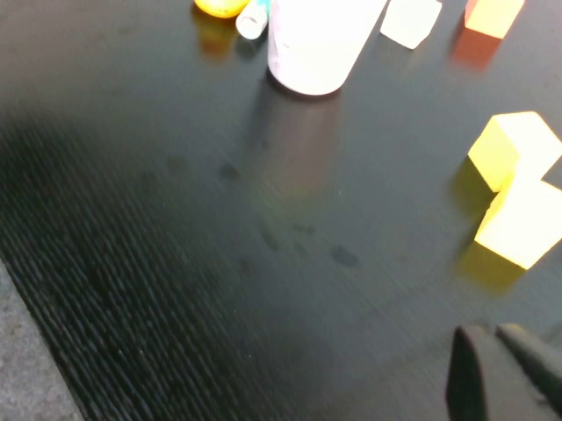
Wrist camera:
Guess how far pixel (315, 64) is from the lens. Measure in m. 0.377 metres
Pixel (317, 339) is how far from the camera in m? 0.276 metres
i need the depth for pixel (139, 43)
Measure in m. 0.397 metres
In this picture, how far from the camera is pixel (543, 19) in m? 0.526 metres
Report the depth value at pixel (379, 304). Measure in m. 0.296 metres
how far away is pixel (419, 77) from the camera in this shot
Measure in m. 0.429 metres
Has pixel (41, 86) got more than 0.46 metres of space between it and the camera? no
